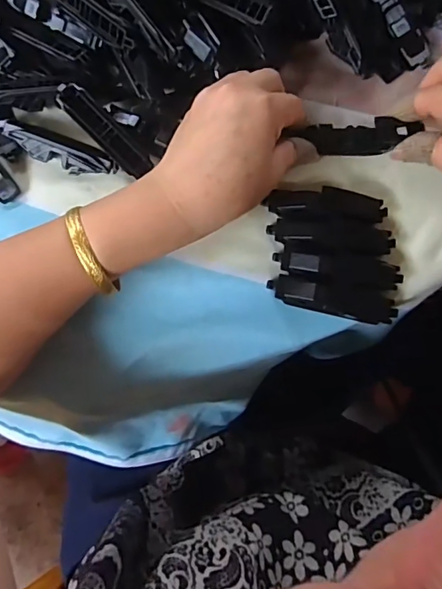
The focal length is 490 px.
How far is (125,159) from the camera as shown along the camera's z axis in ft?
1.039

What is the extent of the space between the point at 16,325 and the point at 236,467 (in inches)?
10.69

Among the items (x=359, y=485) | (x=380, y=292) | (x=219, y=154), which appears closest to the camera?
(x=219, y=154)

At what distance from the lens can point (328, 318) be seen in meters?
0.313

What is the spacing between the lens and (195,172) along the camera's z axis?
0.260 metres

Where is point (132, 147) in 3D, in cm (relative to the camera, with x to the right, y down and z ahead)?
(-5.8, -10.1, 31.6)

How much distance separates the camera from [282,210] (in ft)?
1.047

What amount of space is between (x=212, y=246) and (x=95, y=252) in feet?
0.284

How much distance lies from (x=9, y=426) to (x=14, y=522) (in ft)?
2.763

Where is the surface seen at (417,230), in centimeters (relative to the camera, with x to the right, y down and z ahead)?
(13.3, -4.6, 32.1)

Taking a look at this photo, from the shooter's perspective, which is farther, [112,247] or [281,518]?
[281,518]

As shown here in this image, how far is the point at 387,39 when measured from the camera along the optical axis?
0.319 metres

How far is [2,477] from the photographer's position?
1095mm

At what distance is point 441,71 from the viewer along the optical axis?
27.8cm

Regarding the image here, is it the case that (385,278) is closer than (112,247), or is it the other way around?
(112,247)

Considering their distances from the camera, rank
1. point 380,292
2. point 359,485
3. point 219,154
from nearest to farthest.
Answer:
point 219,154, point 380,292, point 359,485

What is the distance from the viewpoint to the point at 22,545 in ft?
3.643

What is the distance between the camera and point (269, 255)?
0.317 meters

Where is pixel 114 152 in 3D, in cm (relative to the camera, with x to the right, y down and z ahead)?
(-7.1, -9.6, 31.5)

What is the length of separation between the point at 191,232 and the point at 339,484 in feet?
0.831

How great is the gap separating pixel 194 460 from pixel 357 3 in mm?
414

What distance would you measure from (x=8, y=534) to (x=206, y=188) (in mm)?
1101
